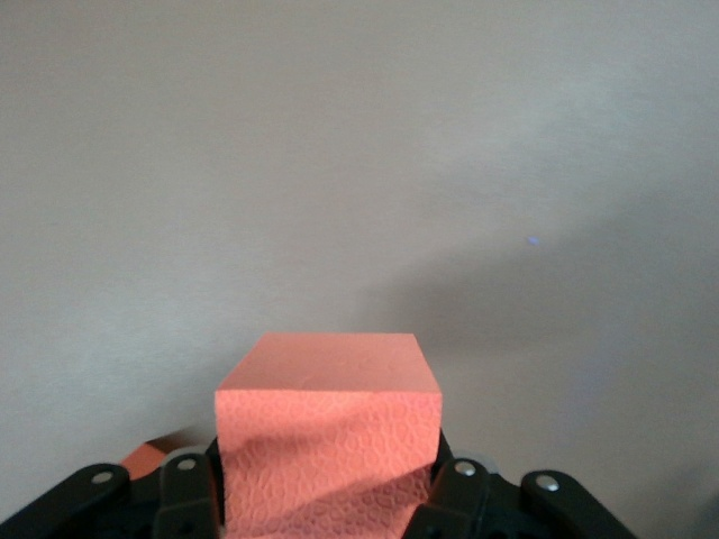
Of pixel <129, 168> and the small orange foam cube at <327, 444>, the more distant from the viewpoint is pixel <129, 168>.
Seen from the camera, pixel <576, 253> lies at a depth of 27.9 centimetres.
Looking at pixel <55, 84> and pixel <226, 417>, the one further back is pixel <55, 84>.
